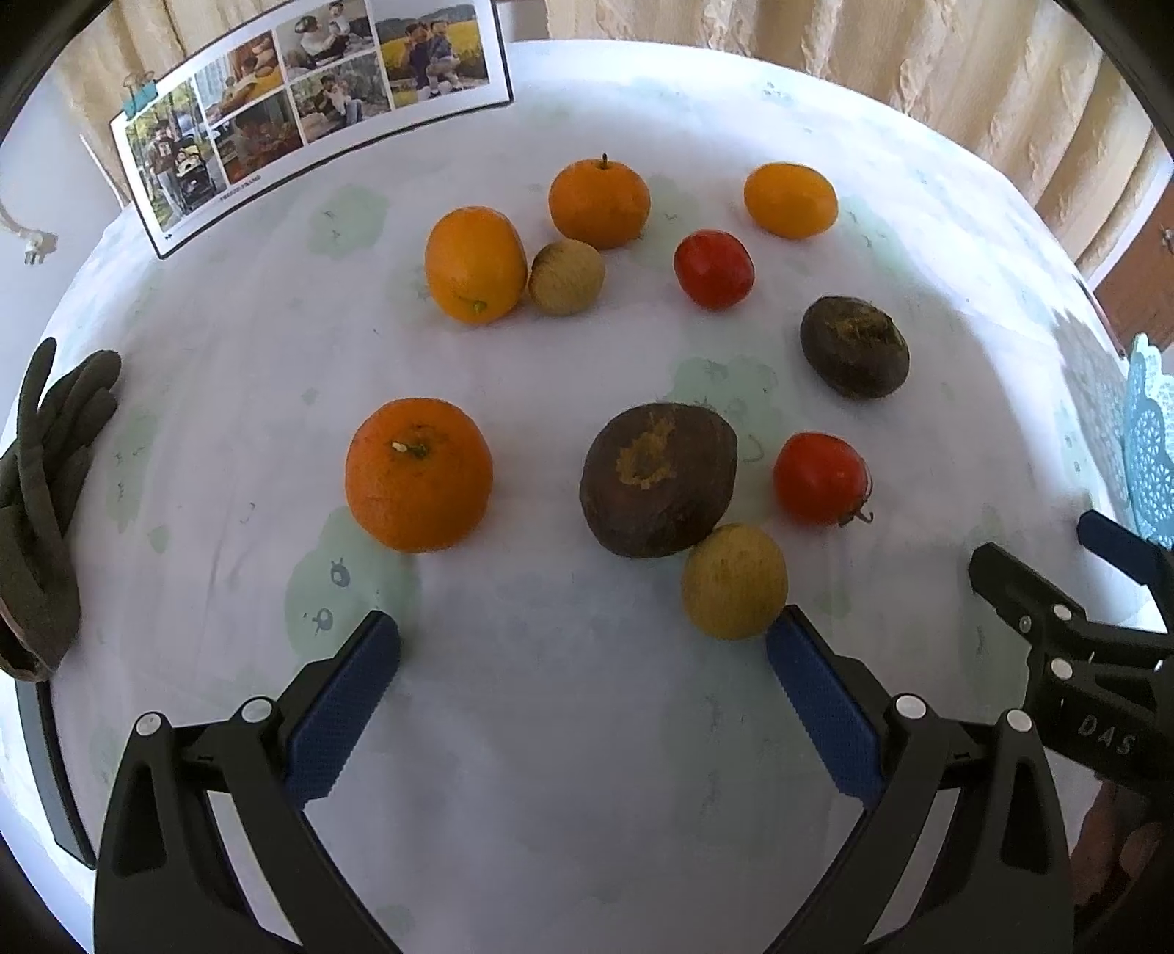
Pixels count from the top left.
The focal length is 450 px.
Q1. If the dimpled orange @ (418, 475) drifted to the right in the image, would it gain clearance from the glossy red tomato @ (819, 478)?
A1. no

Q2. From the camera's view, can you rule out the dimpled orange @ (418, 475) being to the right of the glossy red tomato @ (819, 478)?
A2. yes

